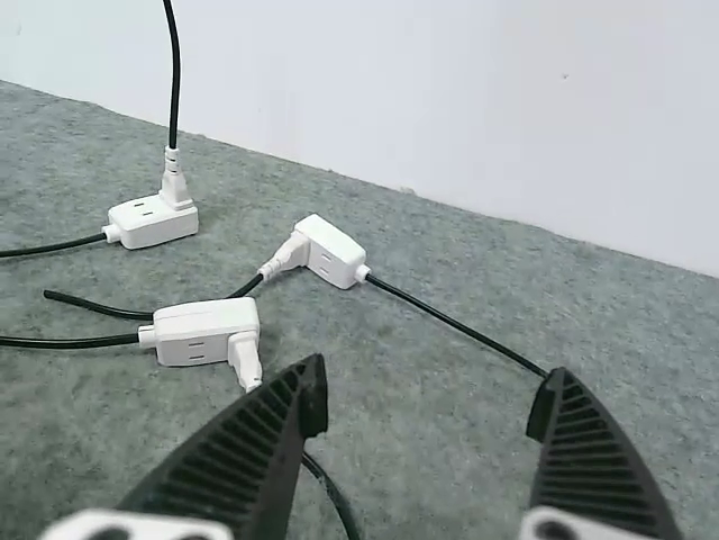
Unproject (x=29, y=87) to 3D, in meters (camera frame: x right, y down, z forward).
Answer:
(-0.333, -0.181, 0.496)

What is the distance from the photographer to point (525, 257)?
1.305 ft

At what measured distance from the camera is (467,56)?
1.259 feet

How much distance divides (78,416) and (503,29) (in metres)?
0.360

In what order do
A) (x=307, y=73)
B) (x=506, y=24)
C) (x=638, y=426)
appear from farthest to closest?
1. (x=307, y=73)
2. (x=506, y=24)
3. (x=638, y=426)

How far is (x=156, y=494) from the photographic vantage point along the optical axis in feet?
0.262

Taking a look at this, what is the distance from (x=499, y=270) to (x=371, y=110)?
171 mm

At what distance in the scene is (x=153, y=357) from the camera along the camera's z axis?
261 mm

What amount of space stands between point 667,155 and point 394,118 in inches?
8.48

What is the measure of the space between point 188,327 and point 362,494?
0.115m

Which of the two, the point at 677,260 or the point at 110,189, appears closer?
the point at 110,189

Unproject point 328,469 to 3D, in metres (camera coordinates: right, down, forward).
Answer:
(-0.018, 0.089, 0.228)

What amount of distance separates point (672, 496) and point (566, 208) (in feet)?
0.806

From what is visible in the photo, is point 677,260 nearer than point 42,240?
No

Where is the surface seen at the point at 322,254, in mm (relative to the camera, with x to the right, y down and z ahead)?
(-30, -11, 324)

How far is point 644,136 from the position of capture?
1.281ft

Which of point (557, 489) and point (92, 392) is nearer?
point (557, 489)

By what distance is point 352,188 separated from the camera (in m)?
0.441

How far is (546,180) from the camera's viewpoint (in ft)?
1.392

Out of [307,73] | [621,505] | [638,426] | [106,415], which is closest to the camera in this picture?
[621,505]

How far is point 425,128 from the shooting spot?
42.3 cm

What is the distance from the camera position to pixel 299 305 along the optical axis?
0.309 metres

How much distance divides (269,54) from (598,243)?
319 millimetres
